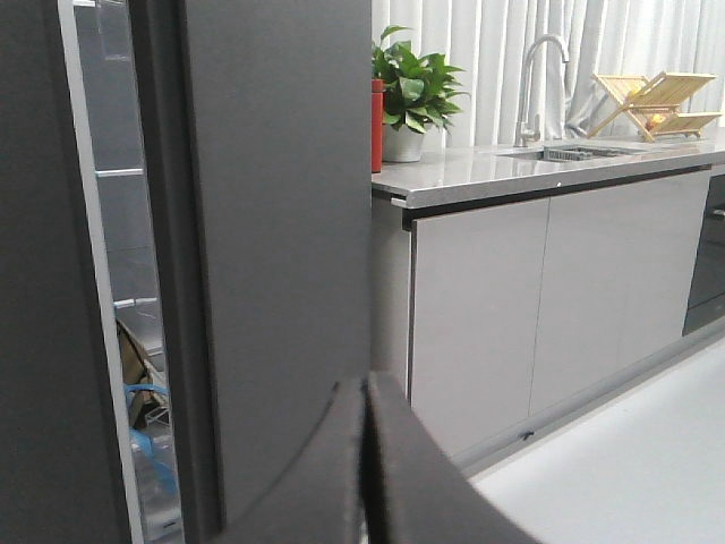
1. depth of the spot at [650, 516]
A: 0.91 meters
B: 1.54 meters
B
2. Depth check: which is nearer the camera, the spot at [676, 483] or the spot at [465, 519]?
A: the spot at [676, 483]
B: the spot at [465, 519]
B
3. what is distance between the spot at [572, 476] and the spot at [386, 444]
A: 3.46 meters
B: 1.62 meters
C: 0.76 meters
D: 0.35 meters
B
4. The spot at [386, 444]: more than 0.05 meters from the lens or not?
A: Yes
B: No
A
5. Work out how far the spot at [585, 504] is from the spot at [460, 490].
A: 2.35 meters
B: 1.63 meters
B
6. The spot at [585, 504] closer than 0.69 meters to the lens?
A: No
B: Yes
A
